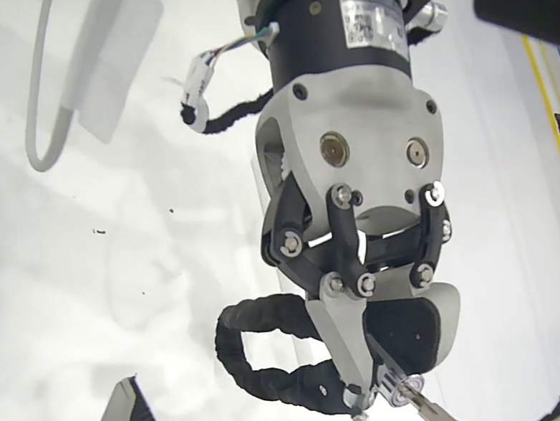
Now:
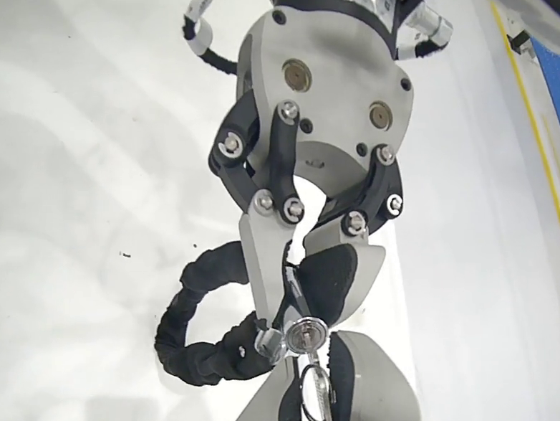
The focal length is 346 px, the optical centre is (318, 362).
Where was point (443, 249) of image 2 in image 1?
hidden
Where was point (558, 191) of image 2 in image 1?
[550, 98]
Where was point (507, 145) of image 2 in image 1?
[492, 51]
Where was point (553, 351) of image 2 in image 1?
[552, 273]
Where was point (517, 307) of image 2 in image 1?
[514, 231]
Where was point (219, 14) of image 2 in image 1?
out of view
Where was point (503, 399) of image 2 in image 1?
[504, 328]
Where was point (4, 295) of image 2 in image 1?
out of view
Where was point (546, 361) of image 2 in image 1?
[545, 284]
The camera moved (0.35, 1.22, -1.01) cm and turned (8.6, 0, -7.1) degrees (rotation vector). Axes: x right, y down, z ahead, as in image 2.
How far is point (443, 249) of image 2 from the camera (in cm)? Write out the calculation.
Same point in image 1: hidden, so can't triangulate
Depth by eye: about 167.1 cm
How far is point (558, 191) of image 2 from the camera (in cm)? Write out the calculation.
Same point in image 1: (550, 98)
Lens distortion: too large to triangulate
Depth by eye: about 239.9 cm
